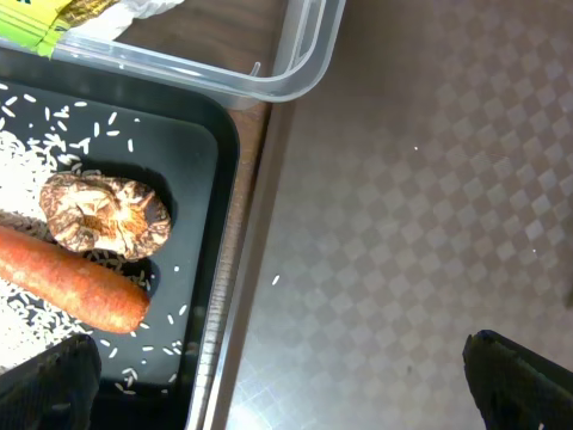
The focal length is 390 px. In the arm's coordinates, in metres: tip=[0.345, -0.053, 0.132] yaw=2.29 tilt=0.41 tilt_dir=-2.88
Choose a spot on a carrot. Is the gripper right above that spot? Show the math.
Carrot: at (93, 293)
Where the gripper would land: (238, 252)
Error right in the picture ≈ -0.074 m
Error up in the picture ≈ -0.013 m
Picture right, in the arm's axes = (cos(yaw), sin(yaw)) = (cos(2.29), sin(2.29)) = (-0.659, 0.752)
Picture up, in the arm's axes = (-sin(yaw), cos(yaw)) = (-0.752, -0.659)
Move = error right × picture right + error up × picture up = -0.074 × (-0.659, 0.752) + (-0.013) × (-0.752, -0.659) = (0.059, -0.047) m
Target = tip + move = (0.345, -0.053) + (0.059, -0.047) = (0.404, -0.100) m
Length of the move = √(0.059² + (-0.047)²) = 0.075 m
Lined up (within 0.02 m)? 0.075 ≥ 0.02, so no
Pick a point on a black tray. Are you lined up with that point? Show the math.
Black tray: at (183, 159)
Where the gripper would land: (238, 252)
Error right in the picture ≈ -0.031 m
Error up in the picture ≈ 0.055 m
Picture right, in the arm's axes = (cos(yaw), sin(yaw)) = (cos(2.29), sin(2.29)) = (-0.659, 0.752)
Picture up, in the arm's axes = (-sin(yaw), cos(yaw)) = (-0.752, -0.659)
Move = error right × picture right + error up × picture up = -0.031 × (-0.659, 0.752) + 0.055 × (-0.752, -0.659) = (-0.021, -0.060) m
Target = tip + move = (0.345, -0.053) + (-0.021, -0.060) = (0.324, -0.113) m
Length of the move = √((-0.021)² + (-0.060)²) = 0.064 m
Lined up (within 0.02 m)? 0.064 ≥ 0.02, so no
